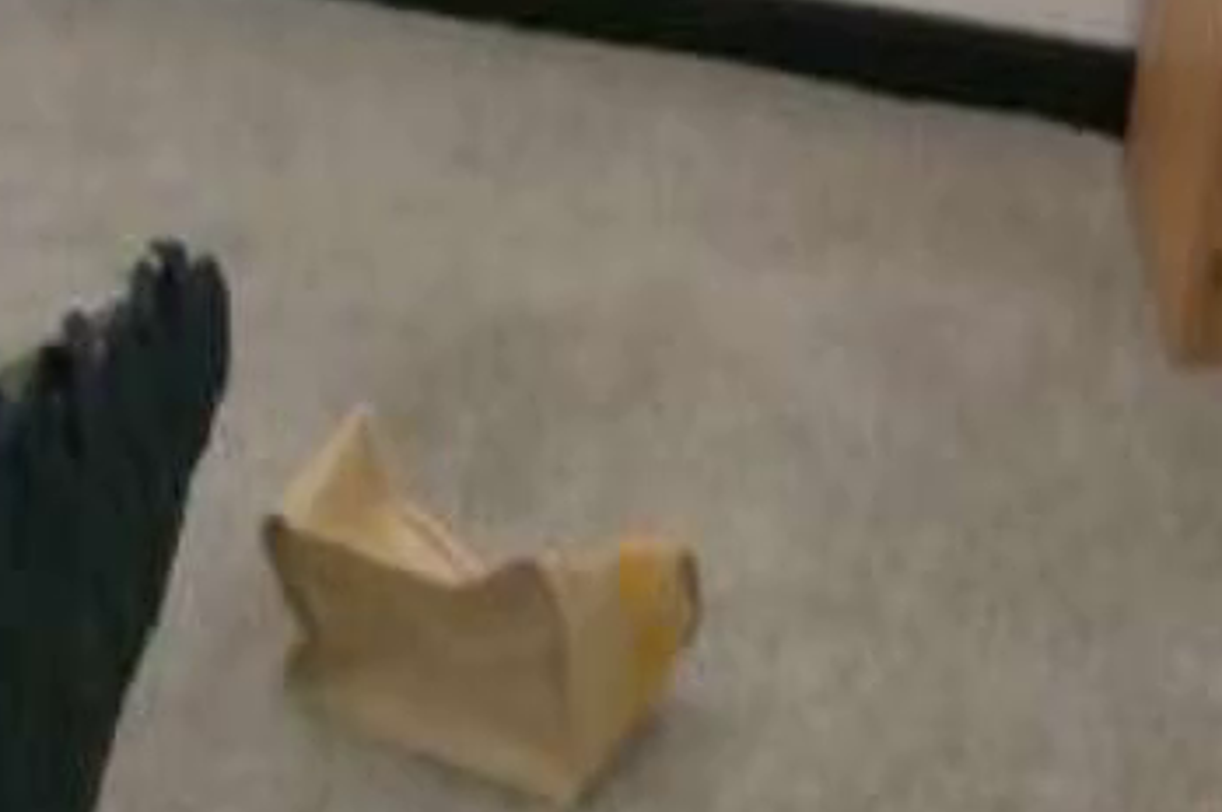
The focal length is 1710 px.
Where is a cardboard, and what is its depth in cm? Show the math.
Position in the image: (477, 649)
Endpoints: (262, 533), (667, 699)
Span in pixels = √((667 − 262)² + (699 − 533)²) = 438 px
Actual span ≈ 17.0 cm
Distance from the camera = focal length × actual span ÷ span in pixels = 1710 × 17.0 ÷ 438 = 66.4 cm
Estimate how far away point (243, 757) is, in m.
0.698
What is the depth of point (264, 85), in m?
1.232
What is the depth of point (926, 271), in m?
1.126
